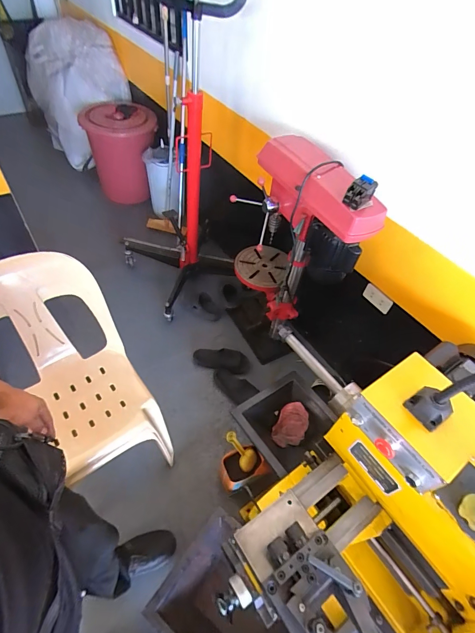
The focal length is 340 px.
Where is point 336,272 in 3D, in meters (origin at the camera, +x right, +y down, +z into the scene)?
(0.320, -0.143, 1.087)

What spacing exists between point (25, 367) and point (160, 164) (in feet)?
4.54

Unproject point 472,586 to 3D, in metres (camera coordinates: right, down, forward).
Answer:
(0.429, 0.494, 0.615)

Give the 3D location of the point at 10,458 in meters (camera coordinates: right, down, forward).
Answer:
(-0.287, 0.180, 0.425)

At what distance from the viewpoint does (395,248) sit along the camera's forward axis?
43.16 inches

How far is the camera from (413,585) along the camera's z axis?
73.3 centimetres

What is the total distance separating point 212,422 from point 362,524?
839mm

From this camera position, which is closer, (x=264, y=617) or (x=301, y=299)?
(x=264, y=617)

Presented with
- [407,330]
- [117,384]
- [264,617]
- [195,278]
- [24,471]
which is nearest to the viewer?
[24,471]

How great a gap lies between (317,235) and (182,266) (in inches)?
37.56

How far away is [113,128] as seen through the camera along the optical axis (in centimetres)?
206.5

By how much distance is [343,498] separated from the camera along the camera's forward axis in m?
0.75

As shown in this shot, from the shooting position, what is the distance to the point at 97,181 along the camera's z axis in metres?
2.45

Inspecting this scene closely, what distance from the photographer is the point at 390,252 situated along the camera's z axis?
43.57 inches

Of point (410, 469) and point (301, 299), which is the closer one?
point (410, 469)

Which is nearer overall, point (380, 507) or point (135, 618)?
point (380, 507)

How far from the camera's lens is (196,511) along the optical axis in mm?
1245

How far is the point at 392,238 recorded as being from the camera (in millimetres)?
1078

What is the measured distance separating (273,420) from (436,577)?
57.3 centimetres

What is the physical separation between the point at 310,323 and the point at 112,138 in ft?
5.60

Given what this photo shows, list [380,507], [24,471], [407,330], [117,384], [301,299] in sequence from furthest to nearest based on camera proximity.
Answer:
[301,299], [407,330], [117,384], [380,507], [24,471]

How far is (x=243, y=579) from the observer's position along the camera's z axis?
24.90 inches

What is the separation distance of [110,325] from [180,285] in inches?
31.37
